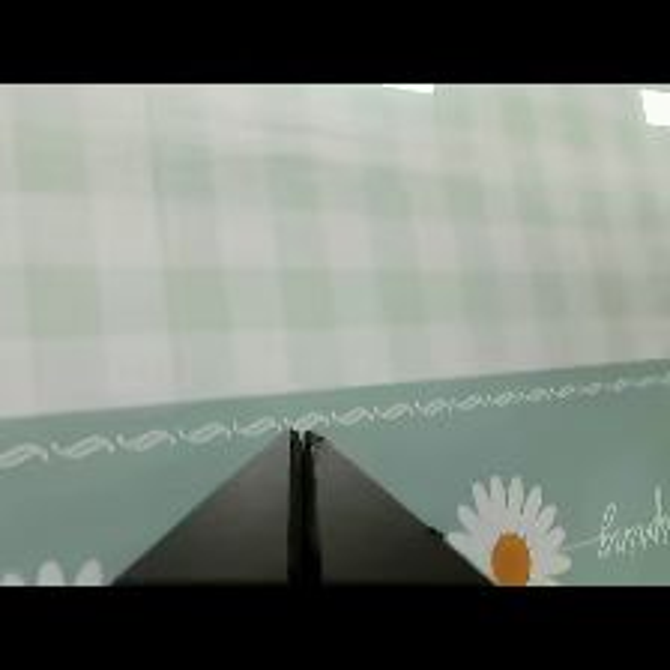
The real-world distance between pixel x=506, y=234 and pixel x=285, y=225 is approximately 7.9 inches.
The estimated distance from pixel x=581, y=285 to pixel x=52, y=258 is 16.7 inches.
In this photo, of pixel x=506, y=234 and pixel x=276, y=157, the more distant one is pixel x=506, y=234.
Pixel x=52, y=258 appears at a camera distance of 15.1 inches.
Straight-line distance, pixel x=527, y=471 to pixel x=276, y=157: 11.4 inches.
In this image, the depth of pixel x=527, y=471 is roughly 20.9 inches.
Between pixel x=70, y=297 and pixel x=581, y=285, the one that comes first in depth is pixel x=70, y=297.
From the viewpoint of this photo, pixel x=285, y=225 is 18.3 inches away.
